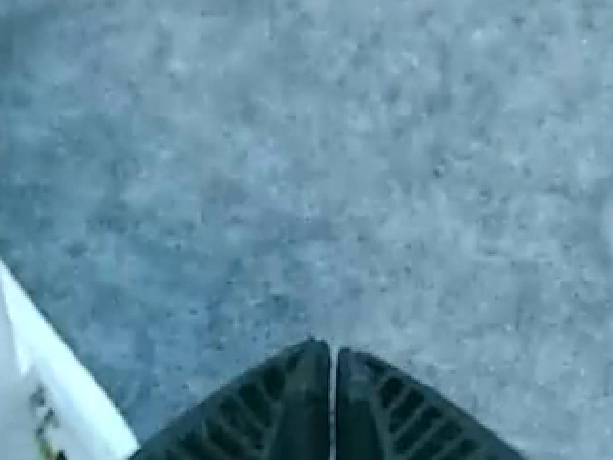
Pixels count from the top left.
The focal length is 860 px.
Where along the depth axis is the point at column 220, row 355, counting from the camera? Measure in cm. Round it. Its depth is about 14 cm.
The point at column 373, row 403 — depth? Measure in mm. The camera is 113 mm from the point at column 373, row 403.
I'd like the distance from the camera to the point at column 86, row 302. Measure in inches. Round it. Looks like 5 in.
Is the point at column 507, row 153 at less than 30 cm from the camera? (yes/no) yes
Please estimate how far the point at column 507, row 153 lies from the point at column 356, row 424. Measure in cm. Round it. Around 5 cm, point to point.
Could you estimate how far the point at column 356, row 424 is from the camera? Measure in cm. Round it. Roughly 12 cm.
